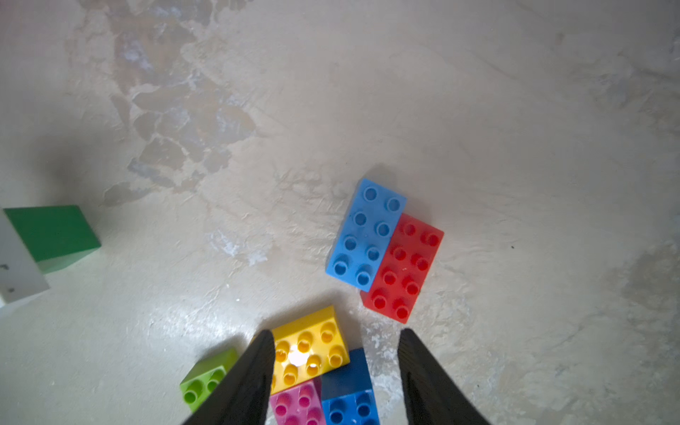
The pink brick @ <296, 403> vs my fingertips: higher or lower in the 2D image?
lower
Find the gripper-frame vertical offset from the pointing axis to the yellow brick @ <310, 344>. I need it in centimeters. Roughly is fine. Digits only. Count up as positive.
-5
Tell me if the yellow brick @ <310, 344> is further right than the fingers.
no
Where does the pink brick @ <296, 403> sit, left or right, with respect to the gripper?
left
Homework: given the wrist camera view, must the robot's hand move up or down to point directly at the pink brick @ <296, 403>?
down
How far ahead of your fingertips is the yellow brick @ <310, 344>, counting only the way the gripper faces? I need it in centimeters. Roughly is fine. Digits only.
4
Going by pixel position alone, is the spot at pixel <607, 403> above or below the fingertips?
below
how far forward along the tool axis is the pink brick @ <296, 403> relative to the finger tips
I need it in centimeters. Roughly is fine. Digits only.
3
